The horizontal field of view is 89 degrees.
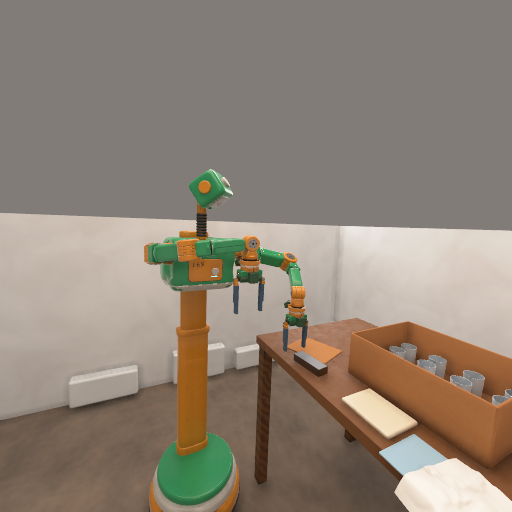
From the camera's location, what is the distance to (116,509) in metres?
1.194

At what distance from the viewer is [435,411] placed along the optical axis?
70.5 centimetres

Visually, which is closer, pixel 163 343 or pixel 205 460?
pixel 205 460

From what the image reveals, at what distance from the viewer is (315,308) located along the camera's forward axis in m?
2.755

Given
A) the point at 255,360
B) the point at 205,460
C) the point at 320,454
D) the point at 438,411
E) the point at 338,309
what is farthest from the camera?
the point at 338,309

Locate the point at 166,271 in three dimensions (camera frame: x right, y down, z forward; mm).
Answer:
(-368, 64, 1059)

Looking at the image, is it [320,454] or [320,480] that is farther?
[320,454]

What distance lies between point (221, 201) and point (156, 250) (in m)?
0.318

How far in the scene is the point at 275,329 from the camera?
2561 mm

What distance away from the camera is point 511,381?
814mm

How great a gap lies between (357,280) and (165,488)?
2164mm

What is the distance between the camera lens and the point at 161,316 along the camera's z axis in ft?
6.757

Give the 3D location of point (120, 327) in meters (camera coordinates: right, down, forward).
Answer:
(-1.020, 0.538, 1.938)

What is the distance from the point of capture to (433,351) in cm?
102.3

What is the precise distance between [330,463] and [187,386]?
0.965 meters

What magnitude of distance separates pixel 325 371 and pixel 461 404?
41.6 centimetres

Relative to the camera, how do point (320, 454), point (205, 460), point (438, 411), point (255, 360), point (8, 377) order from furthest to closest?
point (255, 360) > point (8, 377) > point (320, 454) > point (205, 460) > point (438, 411)

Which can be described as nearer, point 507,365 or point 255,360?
point 507,365

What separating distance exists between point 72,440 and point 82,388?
0.329m

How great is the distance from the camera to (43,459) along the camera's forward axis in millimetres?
1427

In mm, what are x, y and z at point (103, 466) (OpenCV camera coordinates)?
(-829, 1144, 1399)

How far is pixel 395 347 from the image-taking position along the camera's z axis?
41.50 inches

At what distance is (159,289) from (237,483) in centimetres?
132.9
